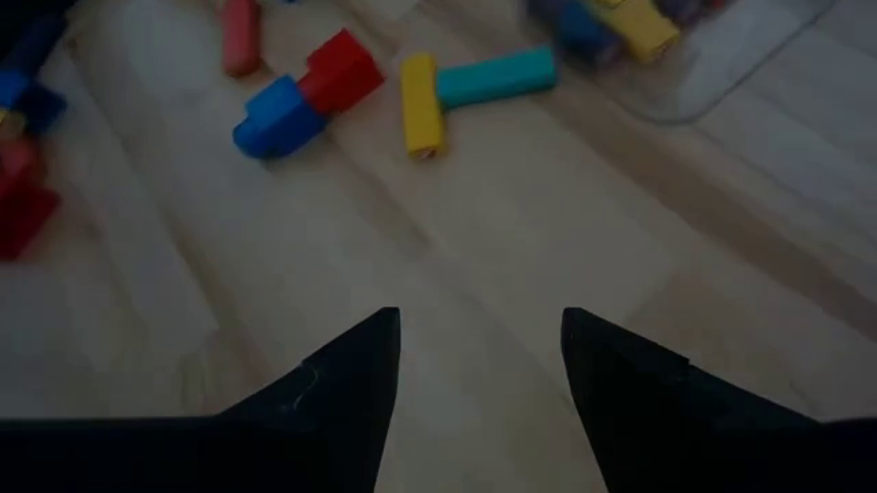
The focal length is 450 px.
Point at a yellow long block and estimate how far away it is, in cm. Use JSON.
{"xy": [418, 104], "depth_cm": 29.1}
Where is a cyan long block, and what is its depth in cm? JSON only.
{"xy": [496, 77], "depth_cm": 28.5}
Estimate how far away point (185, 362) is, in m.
0.288
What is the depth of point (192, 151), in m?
0.347
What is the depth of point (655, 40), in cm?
26.2
